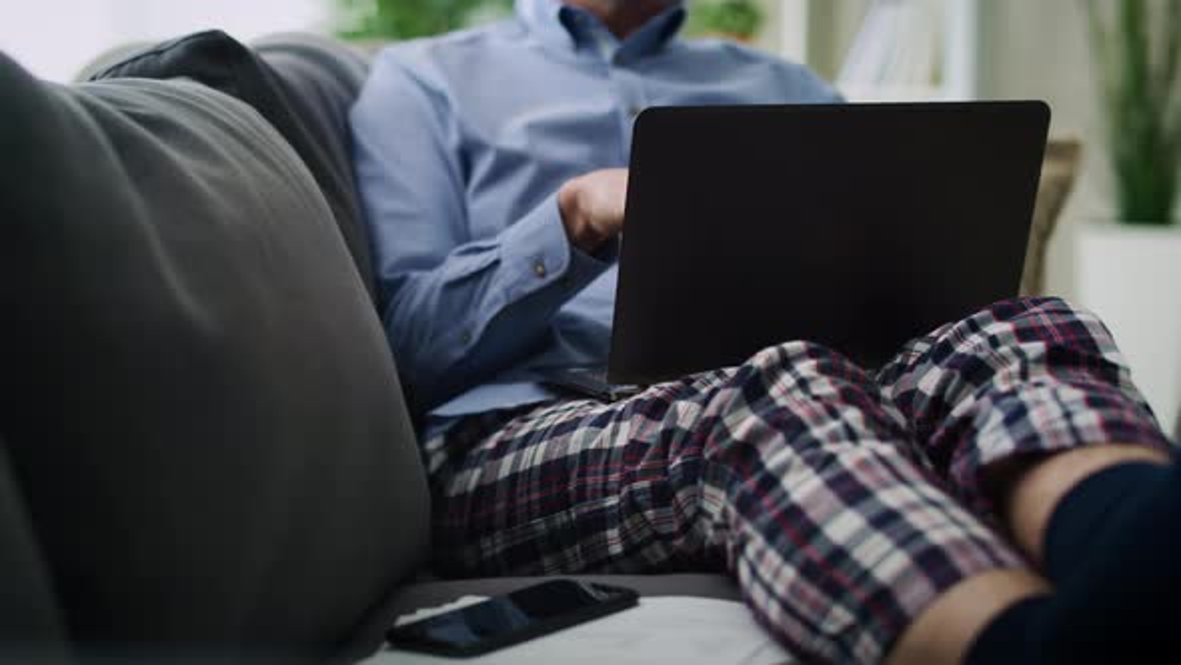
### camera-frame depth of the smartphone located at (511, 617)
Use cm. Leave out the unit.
111.5

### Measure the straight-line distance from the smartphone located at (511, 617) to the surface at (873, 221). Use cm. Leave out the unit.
36.7

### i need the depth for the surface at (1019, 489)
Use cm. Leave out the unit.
109.0

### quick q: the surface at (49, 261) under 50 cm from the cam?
no

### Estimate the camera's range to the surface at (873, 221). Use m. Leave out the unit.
1.261

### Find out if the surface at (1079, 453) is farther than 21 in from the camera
yes

